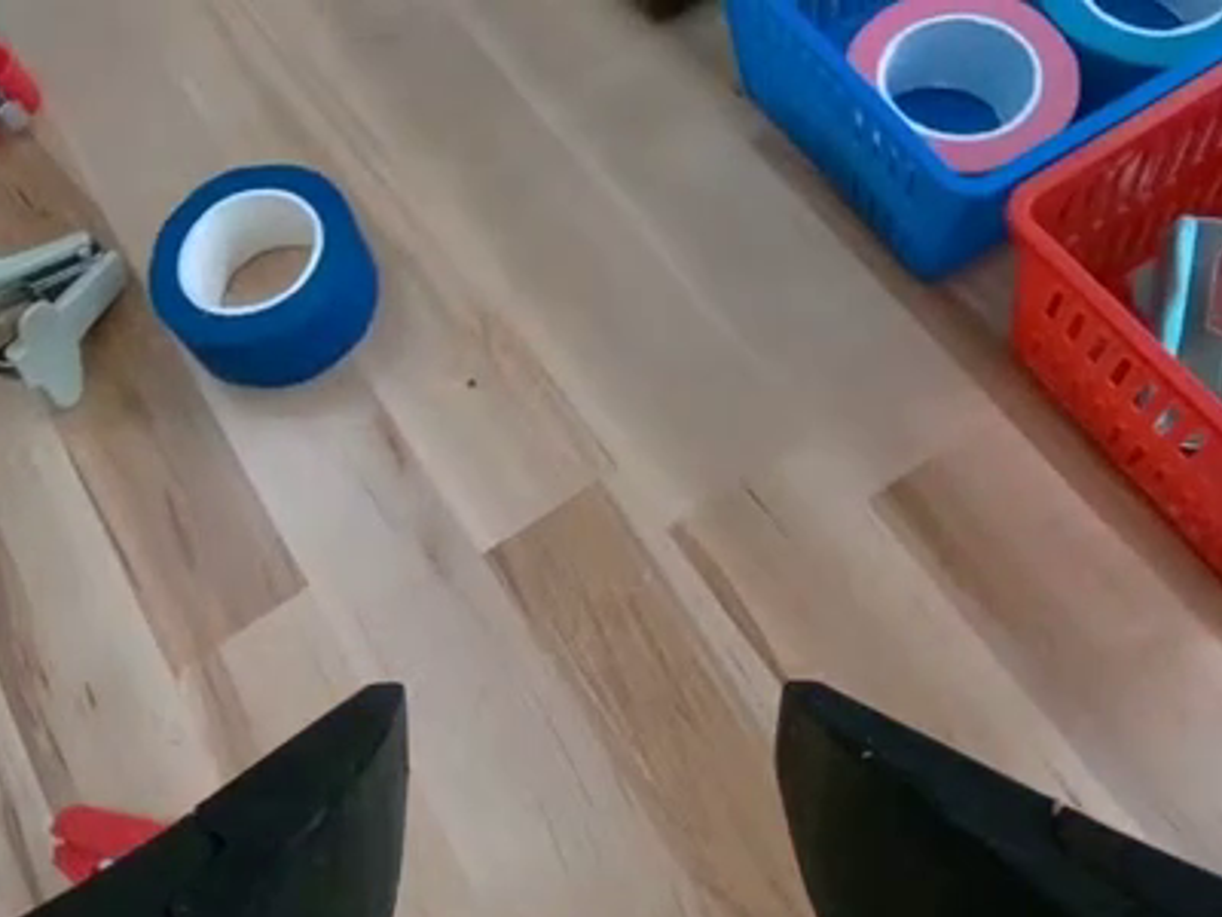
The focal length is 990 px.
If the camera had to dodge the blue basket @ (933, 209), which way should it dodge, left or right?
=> Left
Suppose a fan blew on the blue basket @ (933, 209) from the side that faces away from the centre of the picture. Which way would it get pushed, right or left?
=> Left
